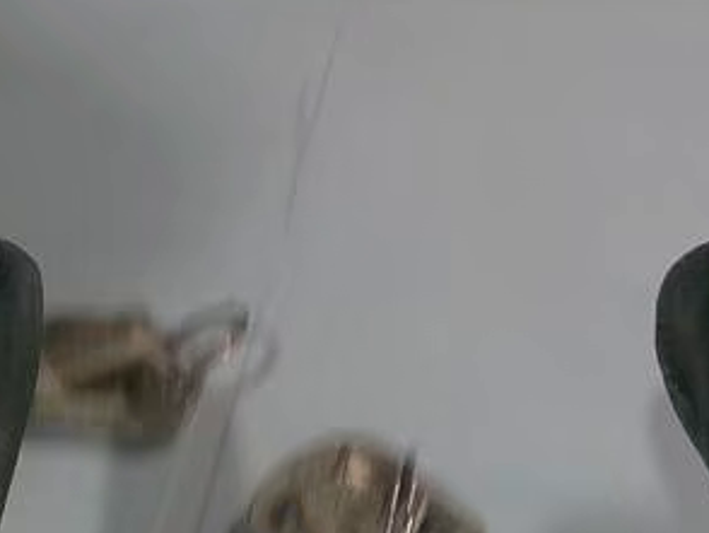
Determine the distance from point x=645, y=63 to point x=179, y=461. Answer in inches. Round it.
7in
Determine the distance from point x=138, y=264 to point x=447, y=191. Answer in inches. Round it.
3in
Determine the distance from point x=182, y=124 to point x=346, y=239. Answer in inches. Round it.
2in
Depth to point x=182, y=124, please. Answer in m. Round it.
0.22m
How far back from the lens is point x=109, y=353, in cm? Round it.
15cm
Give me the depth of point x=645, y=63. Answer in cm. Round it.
27cm
